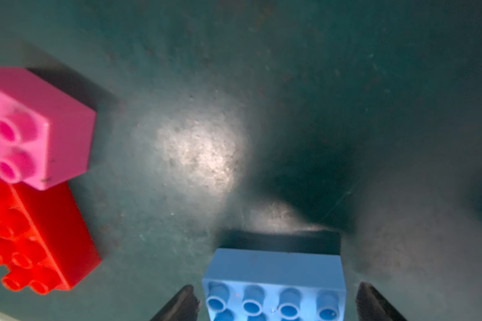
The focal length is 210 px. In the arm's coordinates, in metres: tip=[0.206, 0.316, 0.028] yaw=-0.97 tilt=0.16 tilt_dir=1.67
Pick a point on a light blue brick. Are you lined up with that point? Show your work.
Light blue brick: pixel (275, 295)
Where the gripper would land: (272, 298)
Offset right in the image ≈ 0.001 m
Offset up in the image ≈ 0.007 m
Image right, in the arm's axes = (cos(yaw), sin(yaw)) = (cos(-0.97), sin(-0.97)) = (0.565, -0.825)
Image up, in the arm's axes = (-sin(yaw), cos(yaw)) = (0.825, 0.565)
Move = offset right × image right + offset up × image up = 0.001 × (0.565, -0.825) + 0.007 × (0.825, 0.565) = (0.006, 0.003) m
Goal = tip + move = (0.206, 0.316) + (0.006, 0.003) = (0.212, 0.319) m
Length of the move = √(0.006² + 0.003²) = 0.007 m
Lined up (within 0.02 m)? 0.007 < 0.02, so yes
